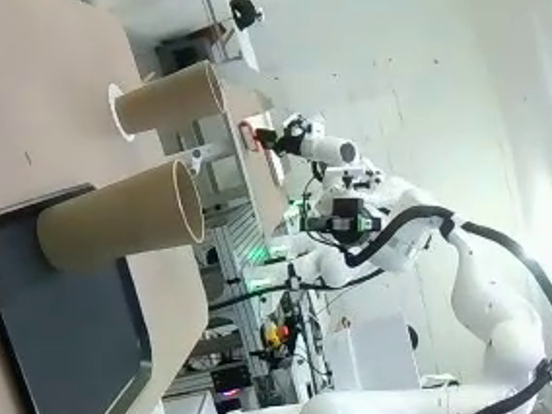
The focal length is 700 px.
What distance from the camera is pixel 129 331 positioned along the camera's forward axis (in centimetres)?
87.4

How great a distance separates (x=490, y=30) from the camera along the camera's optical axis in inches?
194.67

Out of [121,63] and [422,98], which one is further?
[422,98]

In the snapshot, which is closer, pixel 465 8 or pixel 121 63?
pixel 121 63

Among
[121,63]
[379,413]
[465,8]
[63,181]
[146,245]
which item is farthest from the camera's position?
[465,8]

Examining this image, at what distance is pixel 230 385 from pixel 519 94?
3.027 m

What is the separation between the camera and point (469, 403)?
1.077 metres

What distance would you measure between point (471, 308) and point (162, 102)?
631mm

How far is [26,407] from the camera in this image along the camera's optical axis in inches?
22.78

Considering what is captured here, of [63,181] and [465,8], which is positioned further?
[465,8]

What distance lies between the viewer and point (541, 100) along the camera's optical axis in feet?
14.332

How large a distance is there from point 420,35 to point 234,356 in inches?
119.62

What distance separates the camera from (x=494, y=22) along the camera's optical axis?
4.819 m

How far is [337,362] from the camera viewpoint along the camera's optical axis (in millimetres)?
2802

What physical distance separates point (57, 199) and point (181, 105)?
14.03 inches

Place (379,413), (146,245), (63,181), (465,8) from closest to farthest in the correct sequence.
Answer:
1. (146,245)
2. (63,181)
3. (379,413)
4. (465,8)

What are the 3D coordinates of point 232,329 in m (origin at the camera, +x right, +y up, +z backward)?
(-0.172, -0.494, -2.825)

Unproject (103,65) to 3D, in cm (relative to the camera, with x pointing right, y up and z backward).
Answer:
(-26.2, 22.7, -107.3)

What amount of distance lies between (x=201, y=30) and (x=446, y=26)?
184.8 centimetres

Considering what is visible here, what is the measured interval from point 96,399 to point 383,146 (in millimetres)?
4393

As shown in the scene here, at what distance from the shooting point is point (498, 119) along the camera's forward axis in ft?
16.151

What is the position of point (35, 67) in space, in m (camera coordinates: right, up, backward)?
(-0.279, 0.173, -0.798)

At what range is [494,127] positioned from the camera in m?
4.930
